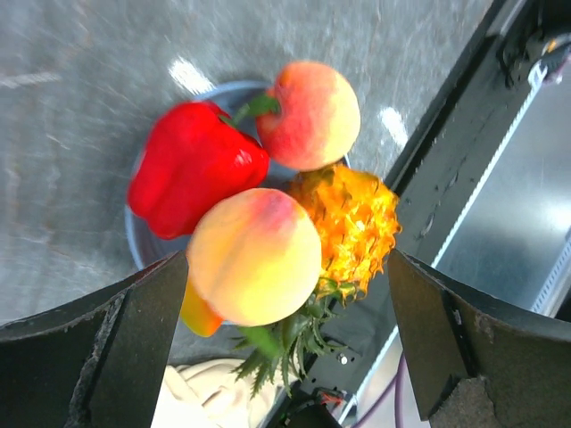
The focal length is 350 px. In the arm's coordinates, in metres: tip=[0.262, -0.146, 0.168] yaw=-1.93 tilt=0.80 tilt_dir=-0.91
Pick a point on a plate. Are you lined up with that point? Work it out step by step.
Plate: pixel (230, 95)
Going straight down, the gripper lands at: (252, 236)
Offset right in the picture ≈ 0.024 m (as if seen from straight overhead; perspective puts the point's pixel left of the landing spot)
Offset up in the picture ≈ 0.081 m
Picture right, in the arm's axes = (cos(yaw), sin(yaw)) = (cos(-1.93), sin(-1.93)) = (-0.352, -0.936)
Picture up, in the arm's axes = (-sin(yaw), cos(yaw)) = (0.936, -0.352)
Move = offset right × picture right + offset up × picture up = 0.024 × (-0.352, -0.936) + 0.081 × (0.936, -0.352) = (0.067, -0.051) m
New position = tip + move = (0.262, -0.146) + (0.067, -0.051) = (0.329, -0.197) m
Length of the move = √(0.067² + (-0.051)²) = 0.084 m
Lined up (within 0.02 m)? 0.084 ≥ 0.02, so no
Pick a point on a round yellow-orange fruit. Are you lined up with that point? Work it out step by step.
Round yellow-orange fruit: pixel (254, 247)
Going straight down, the gripper lands at: (252, 236)
Offset right in the picture ≈ 0.000 m
Offset up in the picture ≈ -0.005 m
Picture right, in the arm's axes = (cos(yaw), sin(yaw)) = (cos(-1.93), sin(-1.93)) = (-0.352, -0.936)
Picture up, in the arm's axes = (-sin(yaw), cos(yaw)) = (0.936, -0.352)
Move = offset right × picture right + offset up × picture up = 0.000 × (-0.352, -0.936) + (-0.005) × (0.936, -0.352) = (-0.005, 0.002) m
New position = tip + move = (0.262, -0.146) + (-0.005, 0.002) = (0.257, -0.144) m
Length of the move = √((-0.005)² + 0.002²) = 0.005 m
Lined up (within 0.02 m)? 0.005 < 0.02, so yes
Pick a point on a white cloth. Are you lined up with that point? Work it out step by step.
White cloth: pixel (201, 396)
Going straight down, the gripper lands at: (252, 236)
Offset right in the picture ≈ -0.012 m
Offset up in the picture ≈ -0.174 m
Picture right, in the arm's axes = (cos(yaw), sin(yaw)) = (cos(-1.93), sin(-1.93)) = (-0.352, -0.936)
Picture up, in the arm's axes = (-sin(yaw), cos(yaw)) = (0.936, -0.352)
Move = offset right × picture right + offset up × picture up = -0.012 × (-0.352, -0.936) + (-0.174) × (0.936, -0.352) = (-0.159, 0.072) m
New position = tip + move = (0.262, -0.146) + (-0.159, 0.072) = (0.103, -0.074) m
Length of the move = √((-0.159)² + 0.072²) = 0.175 m
Lined up (within 0.02 m)? 0.175 ≥ 0.02, so no
